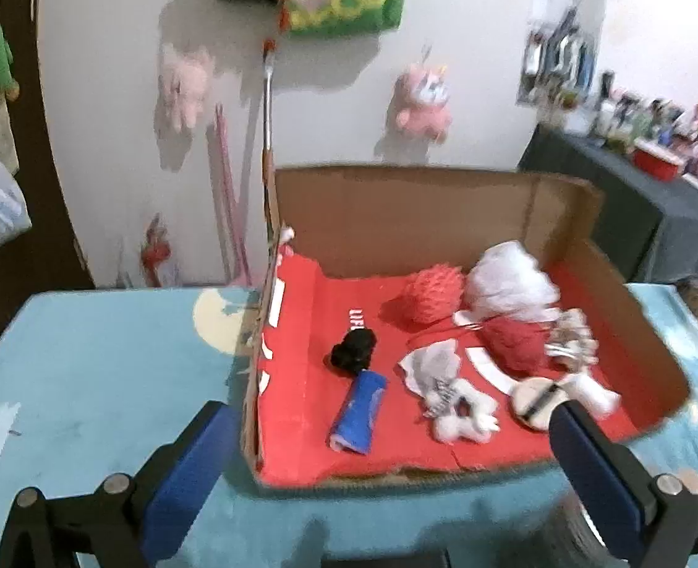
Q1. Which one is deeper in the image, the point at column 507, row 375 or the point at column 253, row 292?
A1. The point at column 253, row 292

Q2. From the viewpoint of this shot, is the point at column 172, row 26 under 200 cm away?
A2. Yes

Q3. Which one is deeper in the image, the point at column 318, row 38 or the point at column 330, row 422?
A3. The point at column 318, row 38

